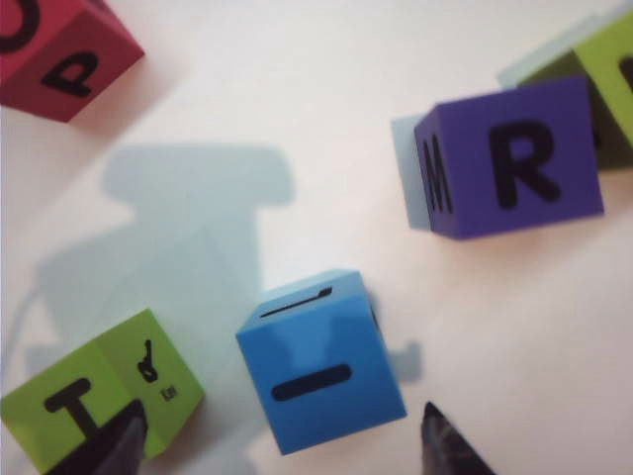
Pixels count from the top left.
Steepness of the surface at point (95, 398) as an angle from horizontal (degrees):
1
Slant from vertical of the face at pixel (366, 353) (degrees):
90
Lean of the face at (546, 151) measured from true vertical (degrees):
89
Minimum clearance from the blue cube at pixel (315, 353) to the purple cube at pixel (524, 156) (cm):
3.6
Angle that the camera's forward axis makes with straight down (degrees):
7
